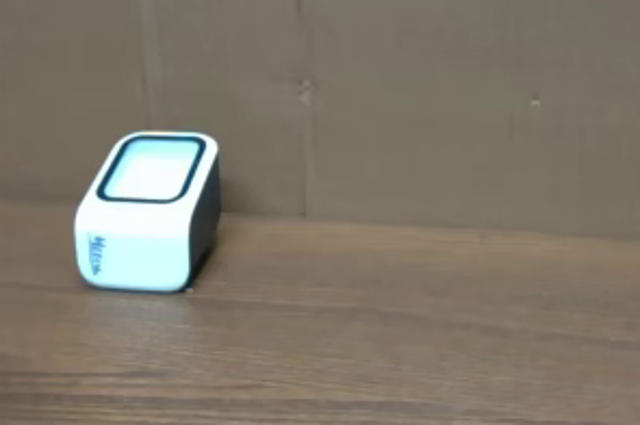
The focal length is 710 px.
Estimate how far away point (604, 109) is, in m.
0.558
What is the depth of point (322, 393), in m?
0.413
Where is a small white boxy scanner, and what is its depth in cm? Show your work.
Pixel: (150, 204)
Endpoints: (77, 212), (220, 212)
Size in pixels = 220 - 77 = 143 px
True size ≈ 11.1 cm
Depth = focal length * true size / size in pixels = 710 * 11.1 / 143 = 55.1 cm
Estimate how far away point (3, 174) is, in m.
0.721
